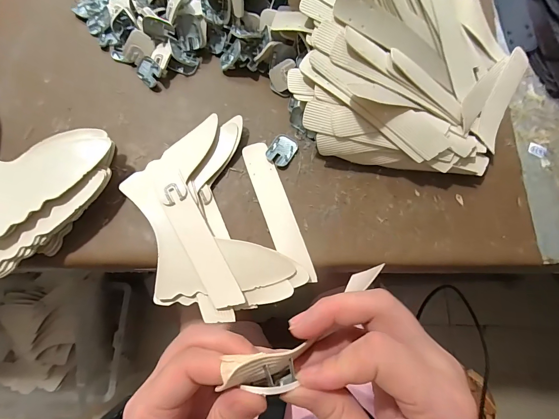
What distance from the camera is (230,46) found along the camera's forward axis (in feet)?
1.317

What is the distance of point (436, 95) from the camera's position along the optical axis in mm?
340

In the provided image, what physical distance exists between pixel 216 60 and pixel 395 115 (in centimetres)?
24.8

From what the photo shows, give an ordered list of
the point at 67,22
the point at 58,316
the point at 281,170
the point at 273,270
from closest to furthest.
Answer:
the point at 273,270 → the point at 281,170 → the point at 67,22 → the point at 58,316

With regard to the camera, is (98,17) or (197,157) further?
(98,17)

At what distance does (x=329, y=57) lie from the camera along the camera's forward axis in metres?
0.318

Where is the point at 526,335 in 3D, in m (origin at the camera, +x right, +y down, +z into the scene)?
(0.814, 0.417, 1.006)

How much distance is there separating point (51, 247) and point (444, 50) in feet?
1.648

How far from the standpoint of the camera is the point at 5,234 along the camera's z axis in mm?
295

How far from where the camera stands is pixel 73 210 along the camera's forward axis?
0.314 m

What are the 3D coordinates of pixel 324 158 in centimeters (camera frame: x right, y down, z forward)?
(5.4, -6.2, 37.2)

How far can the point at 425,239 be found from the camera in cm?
34.3

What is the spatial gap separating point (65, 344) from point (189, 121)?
2.323 feet

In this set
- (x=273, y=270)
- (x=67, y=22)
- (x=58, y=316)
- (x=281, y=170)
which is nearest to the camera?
(x=273, y=270)

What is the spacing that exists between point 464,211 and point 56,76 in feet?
1.757

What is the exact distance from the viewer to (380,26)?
32.9 cm

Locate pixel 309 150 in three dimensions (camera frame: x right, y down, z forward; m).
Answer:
(0.036, -0.072, 0.375)

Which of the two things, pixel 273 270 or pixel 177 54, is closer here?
pixel 273 270

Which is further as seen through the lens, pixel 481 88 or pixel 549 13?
pixel 549 13

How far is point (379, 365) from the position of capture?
0.460ft

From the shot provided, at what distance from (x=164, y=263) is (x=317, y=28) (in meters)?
0.293

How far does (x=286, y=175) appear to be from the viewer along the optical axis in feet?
1.196

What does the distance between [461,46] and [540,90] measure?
129 millimetres
